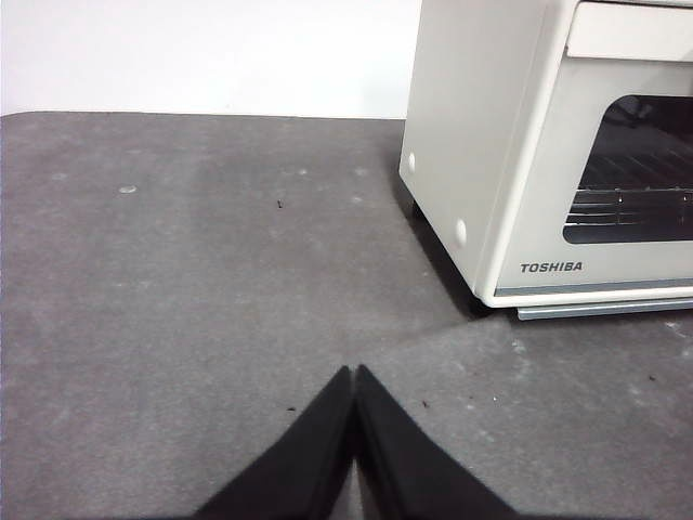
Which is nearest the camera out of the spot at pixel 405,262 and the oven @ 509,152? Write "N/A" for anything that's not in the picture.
The oven @ 509,152.
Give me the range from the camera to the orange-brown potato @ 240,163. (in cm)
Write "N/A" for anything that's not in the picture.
N/A
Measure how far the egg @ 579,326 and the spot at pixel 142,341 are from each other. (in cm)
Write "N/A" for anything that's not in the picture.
N/A
